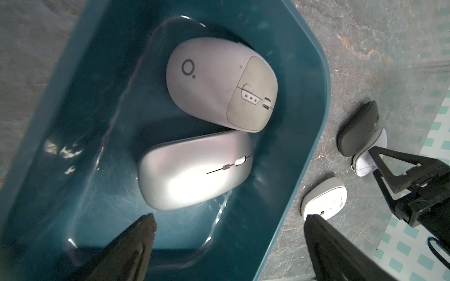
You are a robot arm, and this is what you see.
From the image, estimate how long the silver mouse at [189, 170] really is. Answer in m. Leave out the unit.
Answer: 0.107
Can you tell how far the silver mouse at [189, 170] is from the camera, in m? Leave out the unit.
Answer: 0.133
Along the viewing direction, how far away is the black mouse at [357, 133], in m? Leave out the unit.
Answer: 0.263
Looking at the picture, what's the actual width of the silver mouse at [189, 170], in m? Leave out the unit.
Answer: 0.055
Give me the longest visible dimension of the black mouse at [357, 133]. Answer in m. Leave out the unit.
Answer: 0.101
